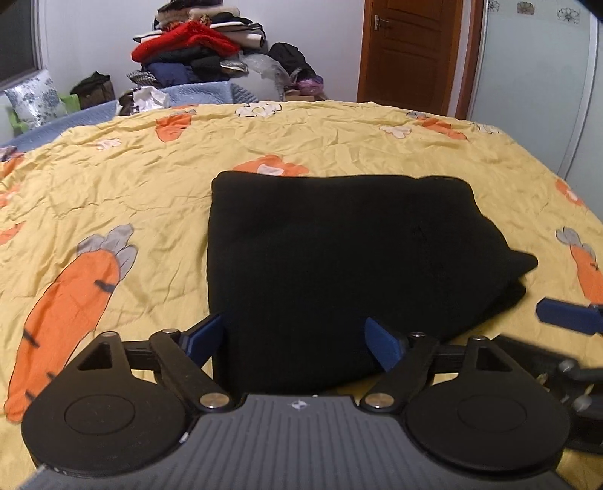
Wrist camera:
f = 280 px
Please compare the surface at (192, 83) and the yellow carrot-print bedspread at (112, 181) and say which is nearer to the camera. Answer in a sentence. It's the yellow carrot-print bedspread at (112, 181).
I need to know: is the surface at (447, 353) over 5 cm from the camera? Yes
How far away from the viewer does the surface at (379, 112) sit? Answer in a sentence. The depth is 56.1 cm.
